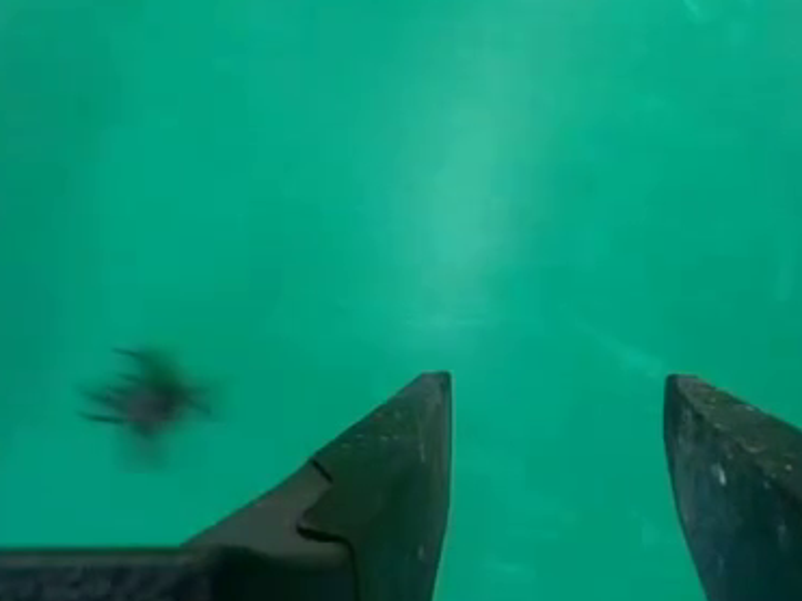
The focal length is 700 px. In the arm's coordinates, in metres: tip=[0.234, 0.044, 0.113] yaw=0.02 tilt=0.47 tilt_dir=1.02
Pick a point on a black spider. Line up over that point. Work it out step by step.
Black spider: at (152, 396)
Going straight down, the gripper lands at: (430, 357)
Error right in the picture ≈ -0.081 m
Error up in the picture ≈ -0.010 m
Picture right, in the arm's axes = (cos(yaw), sin(yaw)) = (cos(0.02), sin(0.02)) = (1.000, 0.020)
Picture up, in the arm's axes = (-sin(yaw), cos(yaw)) = (-0.020, 1.000)
Move = error right × picture right + error up × picture up = -0.081 × (1.000, 0.020) + (-0.010) × (-0.020, 1.000) = (-0.081, -0.012) m
Goal = tip + move = (0.234, 0.044) + (-0.081, -0.012) = (0.153, 0.032) m
Length of the move = √((-0.081)² + (-0.012)²) = 0.082 m
Lined up before the move (within 0.02 m)? 0.082 ≥ 0.02, so no
